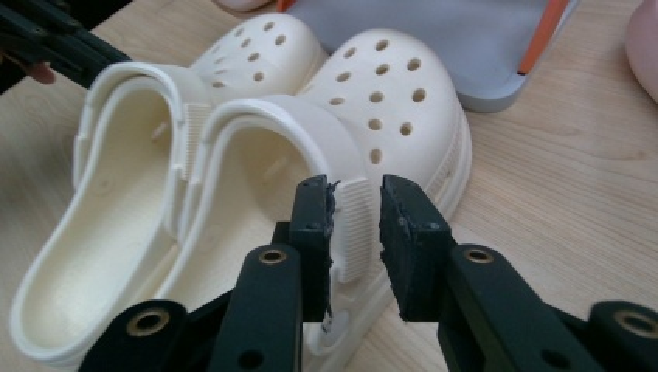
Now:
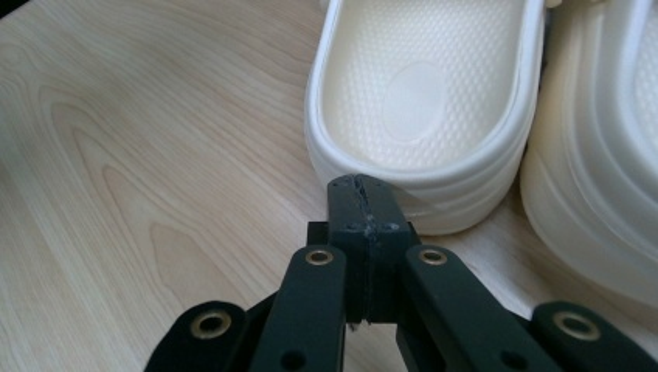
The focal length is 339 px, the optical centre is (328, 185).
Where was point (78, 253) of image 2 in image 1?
hidden
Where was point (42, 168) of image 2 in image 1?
[57, 181]
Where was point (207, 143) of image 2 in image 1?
hidden
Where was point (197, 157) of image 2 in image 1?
hidden
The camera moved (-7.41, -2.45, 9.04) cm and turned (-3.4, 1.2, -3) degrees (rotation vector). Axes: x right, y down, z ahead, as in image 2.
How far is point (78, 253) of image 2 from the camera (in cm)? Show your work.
In image 1: hidden, so can't triangulate
Estimated depth ≈ 17.3 cm
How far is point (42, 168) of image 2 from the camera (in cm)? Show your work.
In image 1: (57, 181)
Lens distortion: small
With the camera's turn undone = (57, 181) rotated by (3.4, -1.2, 3) degrees = (45, 146)
Shift in y = 146 − 168 = -22 px
Pixels from centre = 146 − 185 = -39 px
Depth = (focal length × move down − pixels from centre × move ahead) / shift = (339 × (-2.45) − (-39) × 9.04) / (-22) = (-830.55 − (-352.56)) / (-22) = -477.99 / (-22) = 21.7 cm
